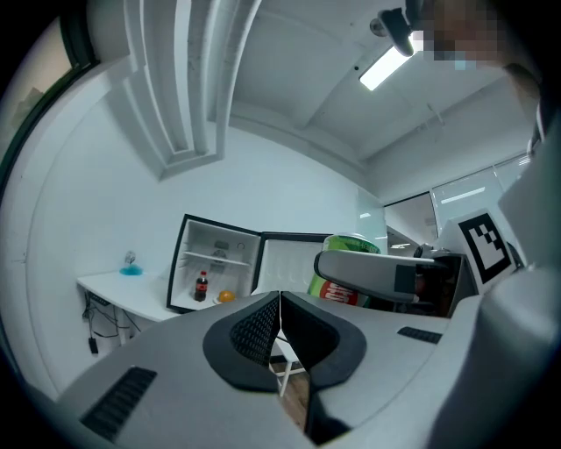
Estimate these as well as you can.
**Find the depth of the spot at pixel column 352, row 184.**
1897 millimeters

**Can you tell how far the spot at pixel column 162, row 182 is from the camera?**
922 millimeters

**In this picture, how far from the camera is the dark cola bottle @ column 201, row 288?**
574 millimeters

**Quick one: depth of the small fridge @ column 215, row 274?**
735 millimeters

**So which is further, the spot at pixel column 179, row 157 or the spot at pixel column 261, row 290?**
The spot at pixel column 179, row 157

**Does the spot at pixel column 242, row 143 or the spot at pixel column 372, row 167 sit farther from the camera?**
The spot at pixel column 372, row 167

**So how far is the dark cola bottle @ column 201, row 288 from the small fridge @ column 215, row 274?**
162 millimeters

